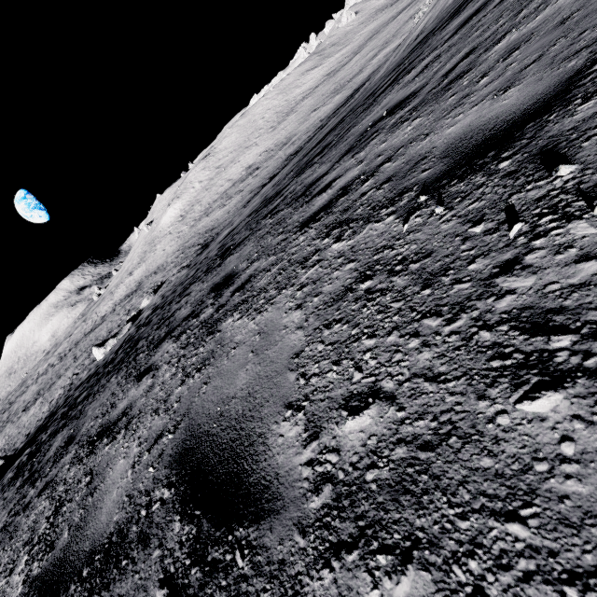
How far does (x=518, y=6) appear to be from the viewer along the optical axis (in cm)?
363

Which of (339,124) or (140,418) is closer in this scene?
(140,418)

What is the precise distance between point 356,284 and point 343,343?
1.56 ft

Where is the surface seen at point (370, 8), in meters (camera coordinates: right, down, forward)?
(17.42, -69.80, 71.94)

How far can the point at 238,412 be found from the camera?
182 centimetres

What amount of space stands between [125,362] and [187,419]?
6765 mm

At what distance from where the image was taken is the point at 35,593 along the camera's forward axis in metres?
2.13

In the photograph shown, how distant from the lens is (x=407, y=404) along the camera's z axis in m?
1.03

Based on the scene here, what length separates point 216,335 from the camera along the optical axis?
3.33m

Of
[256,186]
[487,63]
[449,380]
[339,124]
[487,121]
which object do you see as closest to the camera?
[449,380]

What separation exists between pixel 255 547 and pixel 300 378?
72 centimetres

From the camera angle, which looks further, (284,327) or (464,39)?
(464,39)

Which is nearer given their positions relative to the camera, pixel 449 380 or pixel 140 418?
pixel 449 380

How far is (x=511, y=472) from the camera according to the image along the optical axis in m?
0.71

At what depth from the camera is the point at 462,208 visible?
159cm

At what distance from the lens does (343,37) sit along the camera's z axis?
223 ft

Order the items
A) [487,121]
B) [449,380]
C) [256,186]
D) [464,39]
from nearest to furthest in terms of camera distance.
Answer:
[449,380], [487,121], [464,39], [256,186]

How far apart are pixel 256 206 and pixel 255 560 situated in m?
14.2

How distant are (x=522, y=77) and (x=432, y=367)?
2449 mm

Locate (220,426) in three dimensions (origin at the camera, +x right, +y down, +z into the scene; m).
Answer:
(-0.48, 0.80, 1.86)

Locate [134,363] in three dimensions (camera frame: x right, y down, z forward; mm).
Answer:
(-3533, 1399, 6441)

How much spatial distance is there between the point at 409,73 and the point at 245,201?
2707 cm

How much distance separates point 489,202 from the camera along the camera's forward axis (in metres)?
1.46
